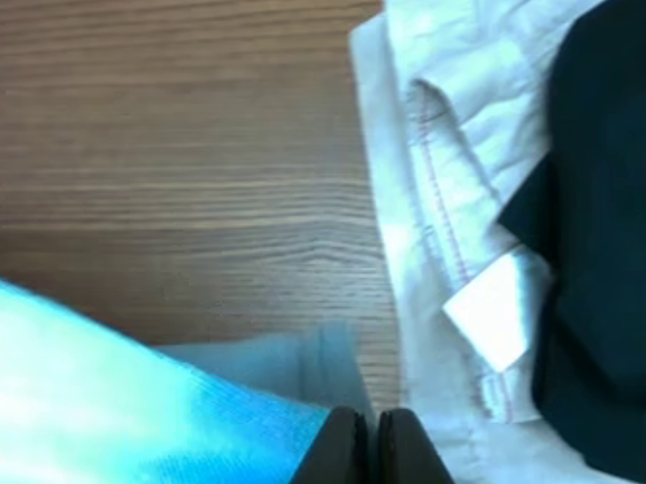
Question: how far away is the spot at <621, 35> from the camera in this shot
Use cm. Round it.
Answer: Looks like 20 centimeters.

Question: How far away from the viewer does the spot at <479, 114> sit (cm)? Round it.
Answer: About 24 centimeters.

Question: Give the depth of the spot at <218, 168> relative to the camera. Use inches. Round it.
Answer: About 13 inches.

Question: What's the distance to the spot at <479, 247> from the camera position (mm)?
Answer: About 253 millimeters.

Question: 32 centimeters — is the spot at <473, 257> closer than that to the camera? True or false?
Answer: True.

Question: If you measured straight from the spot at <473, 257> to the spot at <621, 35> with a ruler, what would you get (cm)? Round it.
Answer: My estimate is 10 centimeters.

